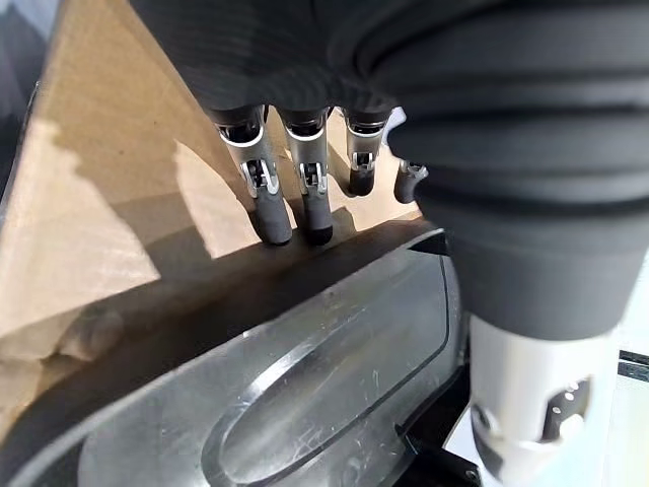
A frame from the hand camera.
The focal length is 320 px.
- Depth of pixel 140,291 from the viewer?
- 127 mm.
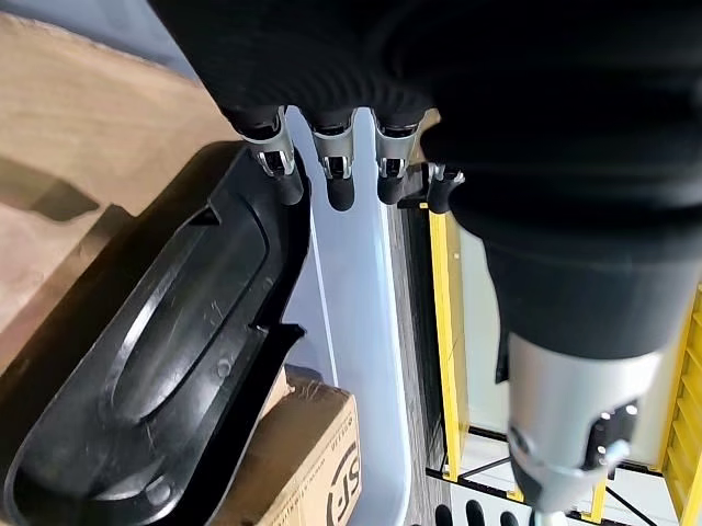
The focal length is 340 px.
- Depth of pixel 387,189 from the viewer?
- 176 mm.
